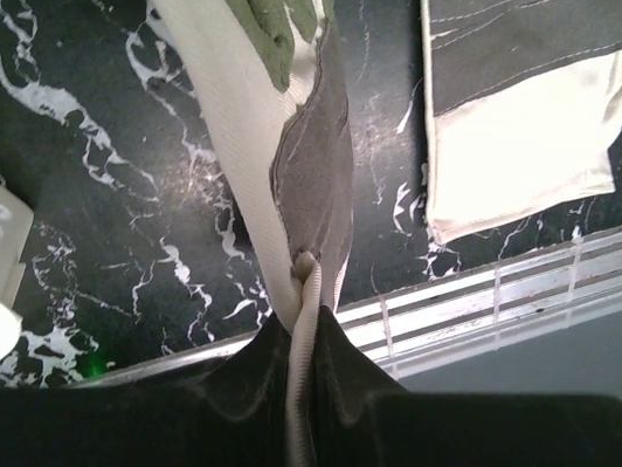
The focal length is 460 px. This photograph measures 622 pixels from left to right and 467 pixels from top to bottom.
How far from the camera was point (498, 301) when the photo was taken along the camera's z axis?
358mm

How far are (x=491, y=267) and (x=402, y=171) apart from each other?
0.383ft

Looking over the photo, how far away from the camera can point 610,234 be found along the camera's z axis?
0.35 meters

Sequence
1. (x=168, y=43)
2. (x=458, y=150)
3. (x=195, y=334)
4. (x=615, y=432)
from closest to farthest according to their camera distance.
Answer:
(x=615, y=432)
(x=168, y=43)
(x=458, y=150)
(x=195, y=334)

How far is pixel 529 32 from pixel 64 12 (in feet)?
0.73

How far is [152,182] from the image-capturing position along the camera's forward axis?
24.0cm

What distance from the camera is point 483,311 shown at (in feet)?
1.18

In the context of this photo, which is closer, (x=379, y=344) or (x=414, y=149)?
(x=414, y=149)

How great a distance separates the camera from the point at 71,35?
197 mm

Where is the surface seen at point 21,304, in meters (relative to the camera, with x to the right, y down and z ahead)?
(-0.167, 0.041, 0.259)

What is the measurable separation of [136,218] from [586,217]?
304mm

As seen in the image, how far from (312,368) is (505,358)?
1.158ft

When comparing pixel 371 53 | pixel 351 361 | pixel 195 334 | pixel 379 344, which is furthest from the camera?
pixel 379 344

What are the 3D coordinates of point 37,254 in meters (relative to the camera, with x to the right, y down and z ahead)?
(-0.149, 0.011, 0.245)

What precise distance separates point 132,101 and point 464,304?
26.9 centimetres

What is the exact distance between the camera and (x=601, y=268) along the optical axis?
367 mm

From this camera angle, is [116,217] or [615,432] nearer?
[615,432]

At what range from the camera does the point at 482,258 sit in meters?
0.33

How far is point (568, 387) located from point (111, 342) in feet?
1.41

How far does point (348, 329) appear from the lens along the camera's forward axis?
33.5 centimetres

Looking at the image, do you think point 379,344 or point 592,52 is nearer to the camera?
point 592,52

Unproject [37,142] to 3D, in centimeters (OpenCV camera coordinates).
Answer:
(-12.9, -4.3, 21.6)

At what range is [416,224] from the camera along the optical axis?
297 millimetres
